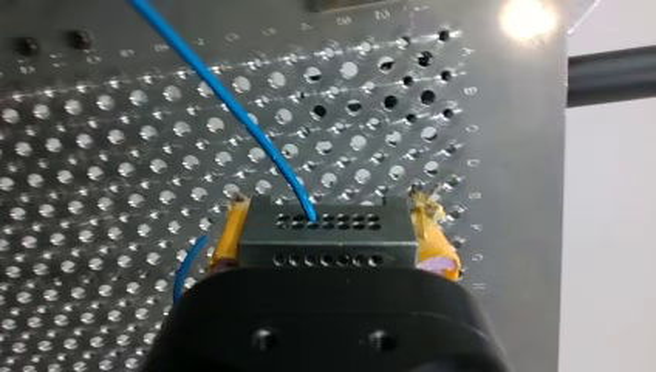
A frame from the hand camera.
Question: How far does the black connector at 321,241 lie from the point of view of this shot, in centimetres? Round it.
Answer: 11 cm or so.

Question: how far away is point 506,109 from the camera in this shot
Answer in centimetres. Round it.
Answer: Its depth is about 27 cm.

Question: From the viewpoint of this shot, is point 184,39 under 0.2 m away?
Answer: no

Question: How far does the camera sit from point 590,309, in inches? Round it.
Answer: 14 in.

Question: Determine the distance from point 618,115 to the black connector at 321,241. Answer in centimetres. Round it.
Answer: My estimate is 29 cm.

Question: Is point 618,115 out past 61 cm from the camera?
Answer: no

